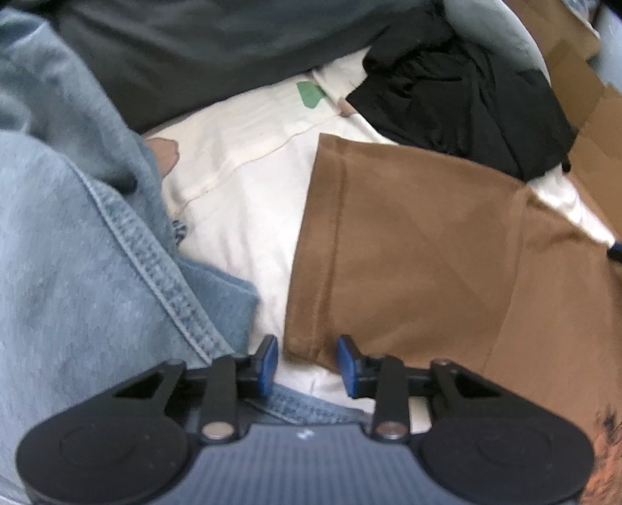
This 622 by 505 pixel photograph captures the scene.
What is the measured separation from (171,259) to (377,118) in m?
0.240

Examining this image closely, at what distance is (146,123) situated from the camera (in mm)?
247

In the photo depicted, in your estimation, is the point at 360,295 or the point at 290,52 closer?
the point at 360,295

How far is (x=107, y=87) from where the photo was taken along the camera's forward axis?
0.634ft

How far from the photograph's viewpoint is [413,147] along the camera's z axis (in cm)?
25.0

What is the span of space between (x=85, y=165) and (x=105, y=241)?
0.043 m

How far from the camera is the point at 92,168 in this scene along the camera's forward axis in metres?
0.103

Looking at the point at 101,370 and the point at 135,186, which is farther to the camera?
the point at 135,186

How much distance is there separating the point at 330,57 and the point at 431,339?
315 millimetres

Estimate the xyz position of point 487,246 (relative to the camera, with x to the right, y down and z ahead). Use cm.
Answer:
(13.2, -0.6, 19.3)

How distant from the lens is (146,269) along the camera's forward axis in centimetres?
10.1

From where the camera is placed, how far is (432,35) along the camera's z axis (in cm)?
25.6

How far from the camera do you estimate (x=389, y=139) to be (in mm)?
255

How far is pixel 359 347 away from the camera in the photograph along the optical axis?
0.504 ft

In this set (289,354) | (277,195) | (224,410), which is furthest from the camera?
(277,195)

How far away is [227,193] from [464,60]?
307 millimetres

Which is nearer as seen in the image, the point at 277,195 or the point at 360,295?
the point at 360,295

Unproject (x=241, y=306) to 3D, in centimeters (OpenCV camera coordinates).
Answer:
(-3.6, 2.8, 14.9)

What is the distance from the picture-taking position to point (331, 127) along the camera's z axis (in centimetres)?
25.9

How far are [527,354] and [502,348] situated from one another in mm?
26

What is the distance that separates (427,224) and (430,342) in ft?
0.278

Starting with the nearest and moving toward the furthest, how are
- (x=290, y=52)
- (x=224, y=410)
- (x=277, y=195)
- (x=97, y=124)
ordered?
(x=224, y=410), (x=97, y=124), (x=277, y=195), (x=290, y=52)

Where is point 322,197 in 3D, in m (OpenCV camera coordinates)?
(0.008, -0.037, 0.198)
